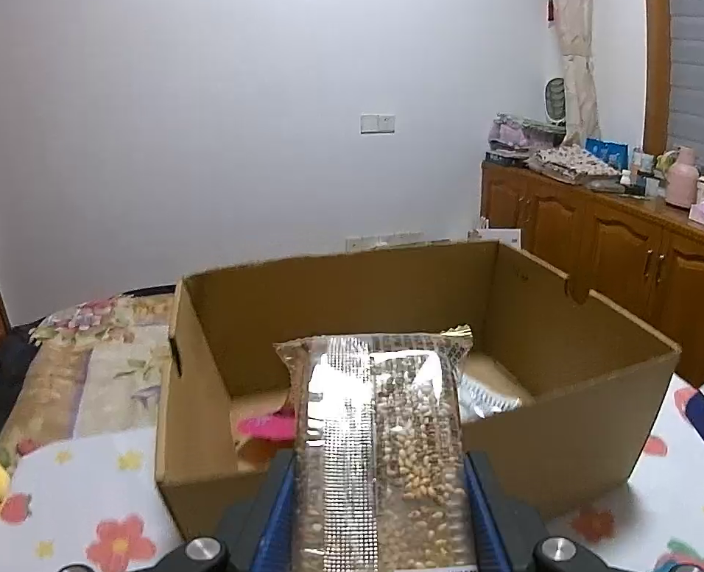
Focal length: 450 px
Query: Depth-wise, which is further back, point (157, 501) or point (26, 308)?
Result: point (26, 308)
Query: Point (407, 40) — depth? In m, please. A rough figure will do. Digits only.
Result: 1.9
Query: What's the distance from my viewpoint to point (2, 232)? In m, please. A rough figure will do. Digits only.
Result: 1.6
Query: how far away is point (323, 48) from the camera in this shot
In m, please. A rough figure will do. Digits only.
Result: 1.8
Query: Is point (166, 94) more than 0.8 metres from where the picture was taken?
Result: Yep.
